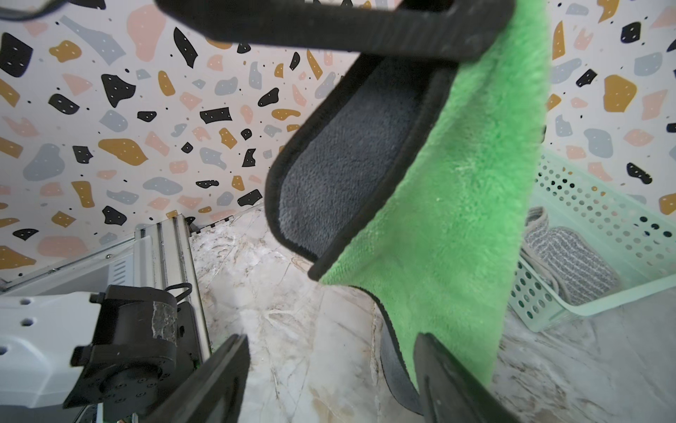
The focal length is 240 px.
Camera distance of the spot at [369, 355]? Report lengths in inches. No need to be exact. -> Approximately 12 in.
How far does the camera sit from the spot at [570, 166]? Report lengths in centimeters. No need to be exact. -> Approximately 44 cm.
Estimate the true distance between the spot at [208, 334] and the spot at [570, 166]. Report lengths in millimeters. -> Approximately 678 mm.
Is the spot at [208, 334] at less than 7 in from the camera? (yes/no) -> No.
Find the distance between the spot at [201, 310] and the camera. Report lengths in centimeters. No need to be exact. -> Approximately 36 cm.
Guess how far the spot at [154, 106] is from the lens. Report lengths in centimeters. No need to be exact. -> Approximately 39 cm.
